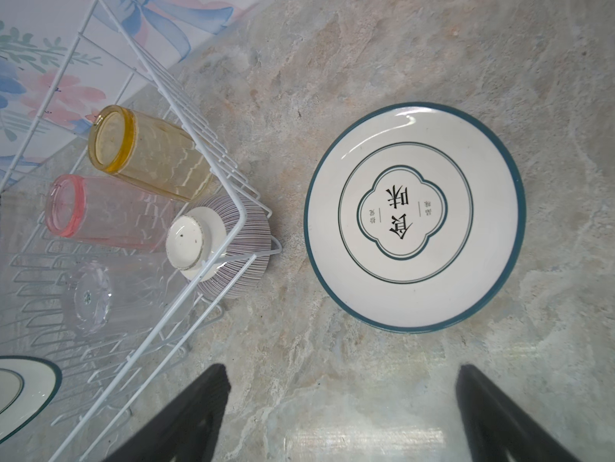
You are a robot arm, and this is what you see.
> Toward which side of the frame must the pink tumbler be moved to get to the top plate at <416, 198>? Say left or right.
right
> Is a finger opening of 27 cm too small for the top plate at <416, 198>?
no
